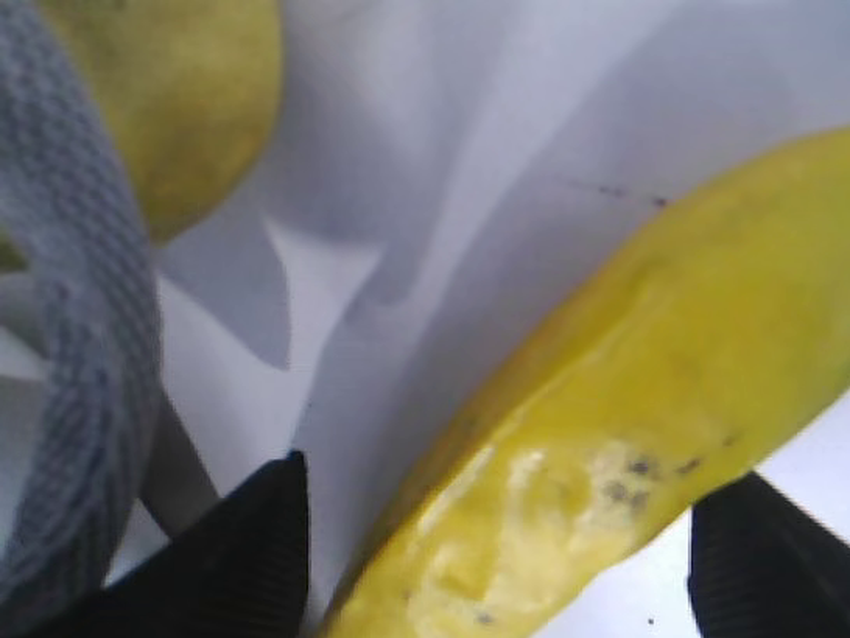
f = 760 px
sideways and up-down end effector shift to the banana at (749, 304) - 3.0cm to the right; 4.0cm up
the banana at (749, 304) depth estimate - 9.0cm
